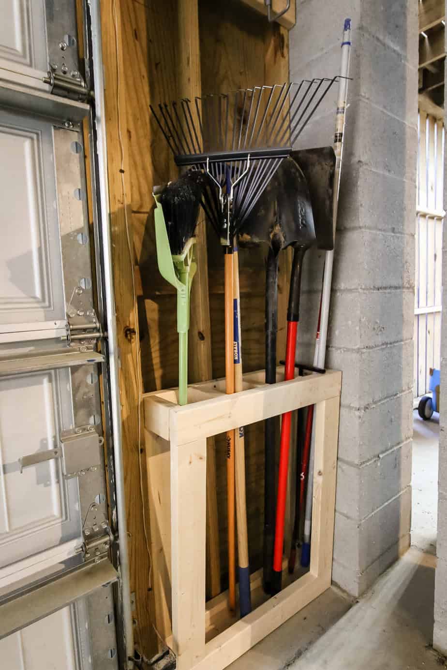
I'm trying to figure out how much farther back the blue and white extension pole located at (329, 276) is than the rake with black head located at (235, 173). Any idea? 22 centimetres
I want to know how far the broom located at (178, 257) is from the camera. 129 centimetres
Find the distance between the shovel located at (278, 232) and the camera. 148 centimetres
What distance separates the green plastic tool located at (182, 283) from the camera? 130 centimetres
What's the distance to the blue grip on handle located at (245, 591) from the camera position? 154 centimetres
Is the spot at pixel (57, 23) in excess of 300 centimetres from the lens? No
Depth reading at the spot at pixel (353, 39)? 154 centimetres
I need to know if the spot at pixel (381, 197) is closer than 400 centimetres to the camera. Yes
